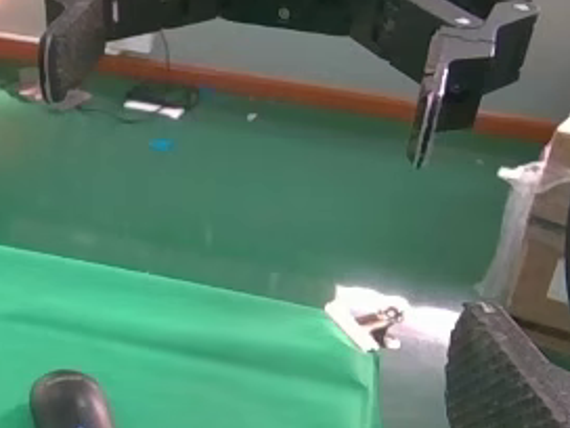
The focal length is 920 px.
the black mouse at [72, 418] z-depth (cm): 67
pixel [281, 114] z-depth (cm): 322
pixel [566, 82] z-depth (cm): 304
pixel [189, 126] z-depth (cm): 304
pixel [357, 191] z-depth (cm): 277
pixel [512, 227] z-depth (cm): 211
